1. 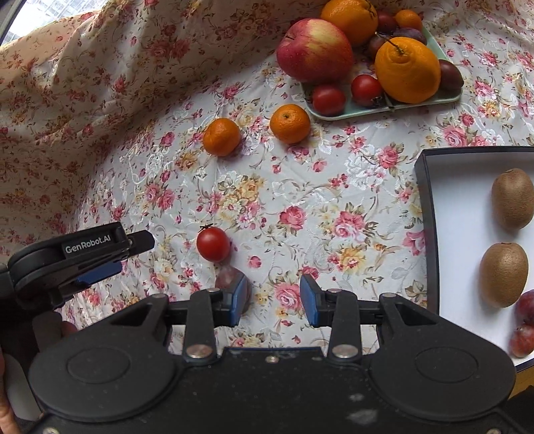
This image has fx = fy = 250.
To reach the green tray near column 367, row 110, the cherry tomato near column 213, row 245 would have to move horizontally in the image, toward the right.
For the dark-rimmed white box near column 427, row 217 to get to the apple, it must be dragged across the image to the left.
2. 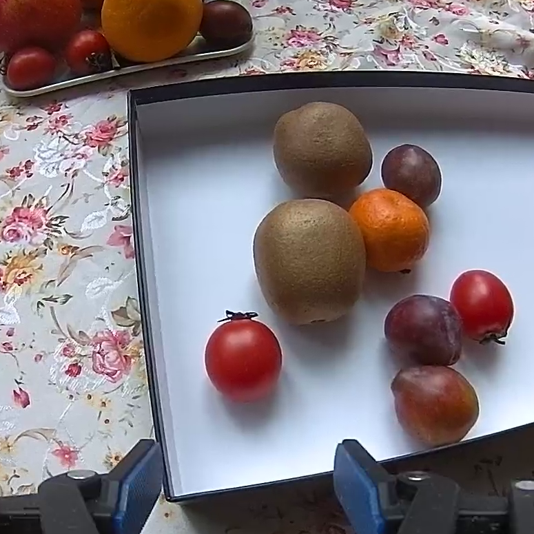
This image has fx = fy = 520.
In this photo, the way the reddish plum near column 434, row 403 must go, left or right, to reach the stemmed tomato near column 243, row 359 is left.
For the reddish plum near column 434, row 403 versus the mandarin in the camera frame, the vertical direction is down.
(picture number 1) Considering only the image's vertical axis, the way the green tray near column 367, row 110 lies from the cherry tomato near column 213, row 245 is up.
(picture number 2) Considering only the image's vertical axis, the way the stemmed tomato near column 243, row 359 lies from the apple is down.
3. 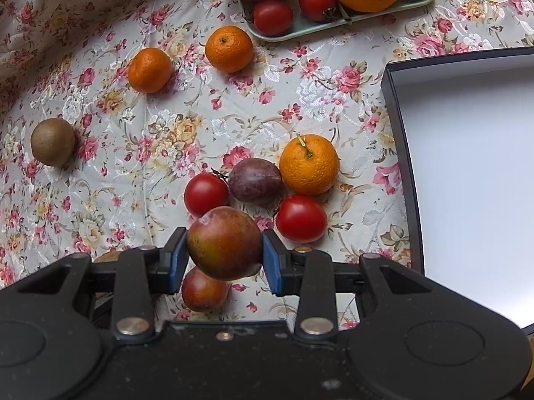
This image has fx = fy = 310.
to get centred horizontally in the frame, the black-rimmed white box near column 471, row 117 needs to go left.
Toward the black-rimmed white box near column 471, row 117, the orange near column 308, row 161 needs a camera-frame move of 13.9cm right, 3.4cm up and 1.2cm back.
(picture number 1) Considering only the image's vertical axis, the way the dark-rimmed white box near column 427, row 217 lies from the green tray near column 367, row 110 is down.
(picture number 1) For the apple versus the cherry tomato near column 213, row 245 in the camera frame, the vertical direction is up.
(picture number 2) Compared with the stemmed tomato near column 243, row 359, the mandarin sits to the right in the photo.
